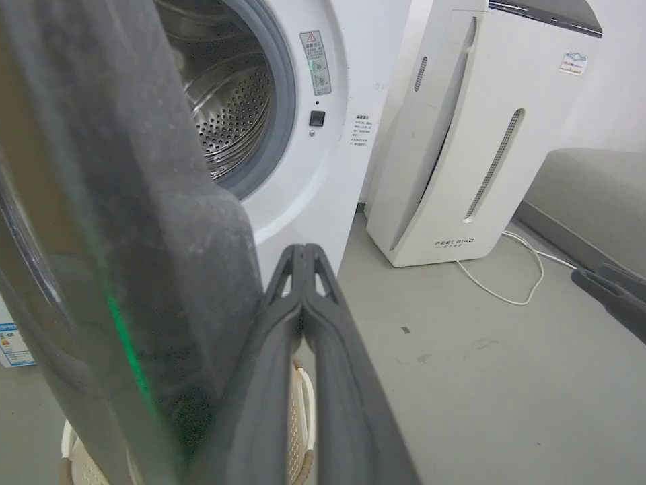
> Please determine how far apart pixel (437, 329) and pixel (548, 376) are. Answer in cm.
About 27.4 centimetres.
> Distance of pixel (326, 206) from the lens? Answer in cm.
Roughly 56.1 centimetres from the viewpoint.
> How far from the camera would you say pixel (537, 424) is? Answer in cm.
Approximately 68.3 centimetres.
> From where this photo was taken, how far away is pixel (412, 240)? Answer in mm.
It's about 952 millimetres away.
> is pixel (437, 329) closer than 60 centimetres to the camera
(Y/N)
N.
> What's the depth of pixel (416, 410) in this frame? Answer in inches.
Approximately 26.1 inches.
